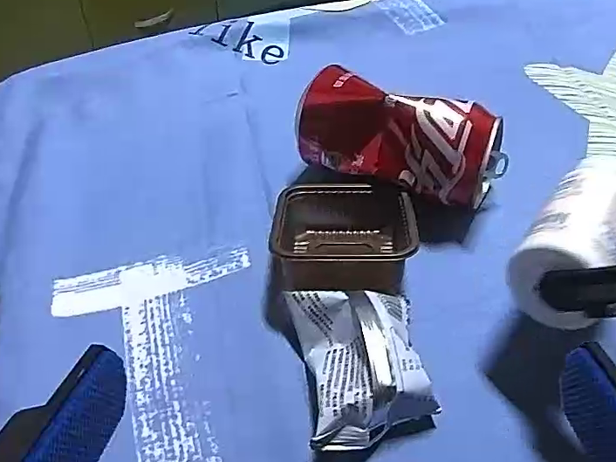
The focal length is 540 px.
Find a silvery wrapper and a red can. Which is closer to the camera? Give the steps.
Silvery wrapper: at (363, 399), depth ~ 19.8 cm
Red can: at (440, 147), depth ~ 26.7 cm
Depths: 19.8 < 26.7
Closer: silvery wrapper
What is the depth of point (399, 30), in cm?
44.3
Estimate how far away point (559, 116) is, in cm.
36.8
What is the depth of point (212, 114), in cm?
38.1
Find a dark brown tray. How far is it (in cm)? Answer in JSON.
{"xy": [338, 237], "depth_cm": 29.4}
